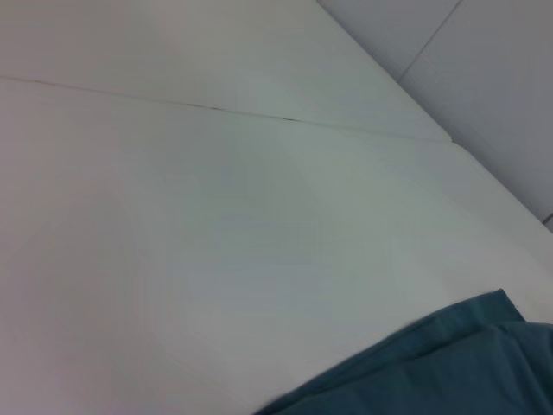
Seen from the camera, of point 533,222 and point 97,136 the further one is point 533,222.
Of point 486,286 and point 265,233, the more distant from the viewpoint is point 486,286.
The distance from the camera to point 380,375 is 13.8 inches.
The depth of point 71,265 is 11.7 inches.
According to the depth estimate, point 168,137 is 17.7 inches from the camera.
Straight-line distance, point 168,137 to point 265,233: 4.7 inches.
